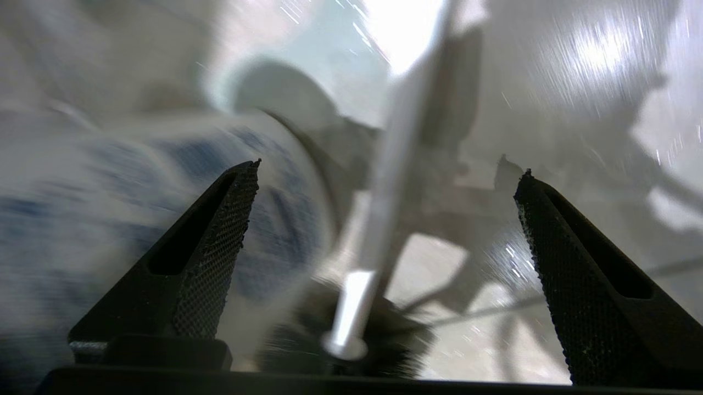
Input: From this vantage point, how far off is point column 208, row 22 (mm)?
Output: 162 mm
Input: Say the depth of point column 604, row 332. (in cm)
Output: 7.8 cm
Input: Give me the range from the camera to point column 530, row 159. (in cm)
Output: 13.9 cm
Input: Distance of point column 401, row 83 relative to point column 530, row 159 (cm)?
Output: 5.9 cm
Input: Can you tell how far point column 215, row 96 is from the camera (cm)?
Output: 17.6 cm
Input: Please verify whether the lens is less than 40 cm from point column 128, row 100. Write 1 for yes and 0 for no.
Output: 1
